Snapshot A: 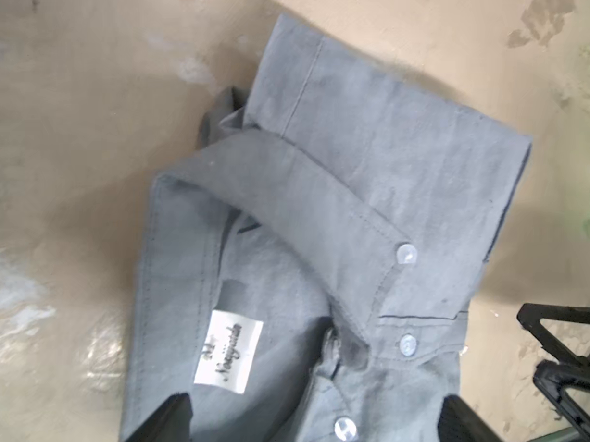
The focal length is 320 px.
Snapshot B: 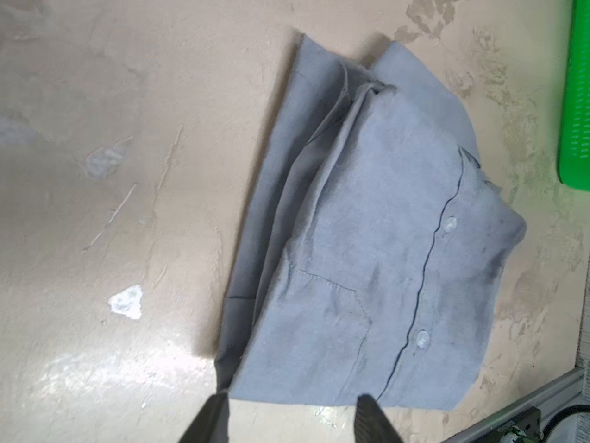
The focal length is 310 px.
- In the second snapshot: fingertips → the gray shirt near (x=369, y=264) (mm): 139
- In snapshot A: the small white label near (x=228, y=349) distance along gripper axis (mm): 53
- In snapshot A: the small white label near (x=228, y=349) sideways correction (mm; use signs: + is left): 40
